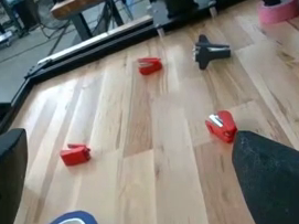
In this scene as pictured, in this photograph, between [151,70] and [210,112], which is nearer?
[210,112]

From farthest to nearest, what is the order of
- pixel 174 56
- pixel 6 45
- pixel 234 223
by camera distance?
pixel 6 45, pixel 174 56, pixel 234 223

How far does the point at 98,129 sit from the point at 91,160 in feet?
0.229

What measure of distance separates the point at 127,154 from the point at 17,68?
169.90 inches

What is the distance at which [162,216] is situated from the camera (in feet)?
1.067

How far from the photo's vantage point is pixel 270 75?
0.452 metres

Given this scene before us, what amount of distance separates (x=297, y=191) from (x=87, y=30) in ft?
6.686

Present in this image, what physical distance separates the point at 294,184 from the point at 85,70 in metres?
0.686

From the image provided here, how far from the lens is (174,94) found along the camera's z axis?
1.657 ft

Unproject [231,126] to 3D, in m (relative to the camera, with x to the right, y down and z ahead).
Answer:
(0.080, 0.014, 0.375)

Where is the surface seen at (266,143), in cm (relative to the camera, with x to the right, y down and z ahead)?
(3.0, 0.8, 10.0)

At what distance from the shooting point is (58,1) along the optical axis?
1.897 meters

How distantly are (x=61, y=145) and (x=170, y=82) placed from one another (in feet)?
0.614

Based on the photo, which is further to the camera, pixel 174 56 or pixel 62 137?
pixel 174 56

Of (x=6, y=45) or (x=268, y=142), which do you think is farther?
(x=6, y=45)

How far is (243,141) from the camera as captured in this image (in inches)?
4.25

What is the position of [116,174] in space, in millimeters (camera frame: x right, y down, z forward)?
(-38, 70, 401)

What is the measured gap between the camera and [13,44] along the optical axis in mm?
5258

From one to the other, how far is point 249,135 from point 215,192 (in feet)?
0.754

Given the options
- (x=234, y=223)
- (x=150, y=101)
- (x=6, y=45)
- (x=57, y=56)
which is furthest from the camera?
(x=6, y=45)

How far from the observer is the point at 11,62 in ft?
15.427

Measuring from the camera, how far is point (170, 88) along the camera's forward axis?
526mm

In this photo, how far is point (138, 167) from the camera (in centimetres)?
39.8
